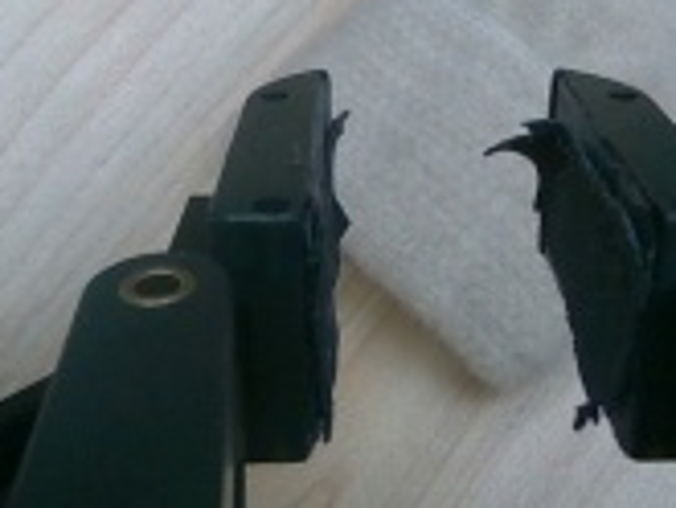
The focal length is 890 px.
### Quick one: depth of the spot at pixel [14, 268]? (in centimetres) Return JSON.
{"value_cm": 16.8}

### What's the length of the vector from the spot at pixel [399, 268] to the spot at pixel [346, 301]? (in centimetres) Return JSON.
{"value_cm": 1.2}

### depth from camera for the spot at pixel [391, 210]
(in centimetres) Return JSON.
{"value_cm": 17.4}

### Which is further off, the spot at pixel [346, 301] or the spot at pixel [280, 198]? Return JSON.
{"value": "spot at pixel [346, 301]"}

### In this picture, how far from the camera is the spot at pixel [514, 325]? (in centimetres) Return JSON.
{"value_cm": 16.8}

